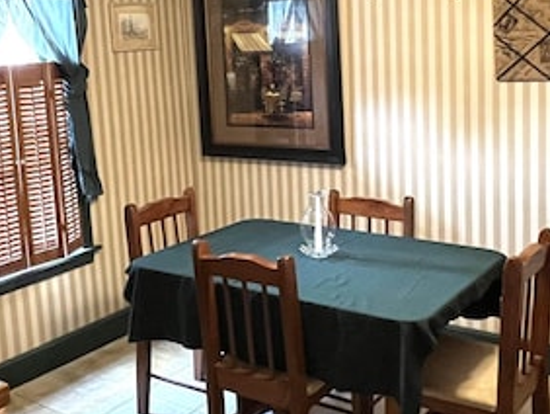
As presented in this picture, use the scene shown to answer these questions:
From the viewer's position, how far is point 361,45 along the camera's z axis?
11.9 feet

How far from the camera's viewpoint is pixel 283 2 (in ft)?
12.6

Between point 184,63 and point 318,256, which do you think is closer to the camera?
point 318,256

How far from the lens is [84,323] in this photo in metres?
3.93

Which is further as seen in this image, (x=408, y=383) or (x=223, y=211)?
(x=223, y=211)

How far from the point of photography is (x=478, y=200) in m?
3.44

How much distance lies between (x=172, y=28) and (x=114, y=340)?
1820 mm

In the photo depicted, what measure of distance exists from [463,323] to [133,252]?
1746 millimetres

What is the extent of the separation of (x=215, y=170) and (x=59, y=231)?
1.05 meters

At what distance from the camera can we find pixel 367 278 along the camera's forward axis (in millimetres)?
2486

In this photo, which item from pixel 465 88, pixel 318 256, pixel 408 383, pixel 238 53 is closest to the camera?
pixel 408 383

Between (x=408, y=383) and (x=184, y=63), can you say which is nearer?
(x=408, y=383)

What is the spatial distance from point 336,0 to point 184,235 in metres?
1.46

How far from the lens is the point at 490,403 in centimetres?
224

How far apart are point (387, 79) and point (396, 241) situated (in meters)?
1.08

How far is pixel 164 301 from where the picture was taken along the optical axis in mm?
2722

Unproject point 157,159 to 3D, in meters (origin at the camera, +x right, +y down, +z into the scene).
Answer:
(-0.70, -0.29, 4.23)

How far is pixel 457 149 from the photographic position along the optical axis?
3444 millimetres

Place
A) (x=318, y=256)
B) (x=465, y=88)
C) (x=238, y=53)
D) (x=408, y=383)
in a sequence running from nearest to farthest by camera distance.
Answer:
1. (x=408, y=383)
2. (x=318, y=256)
3. (x=465, y=88)
4. (x=238, y=53)

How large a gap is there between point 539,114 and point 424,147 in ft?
1.97

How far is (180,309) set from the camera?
8.75ft

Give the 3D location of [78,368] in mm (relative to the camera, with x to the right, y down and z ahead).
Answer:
(-991, 800, 3769)

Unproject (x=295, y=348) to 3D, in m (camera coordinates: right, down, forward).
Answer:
(0.06, 0.43, 2.27)
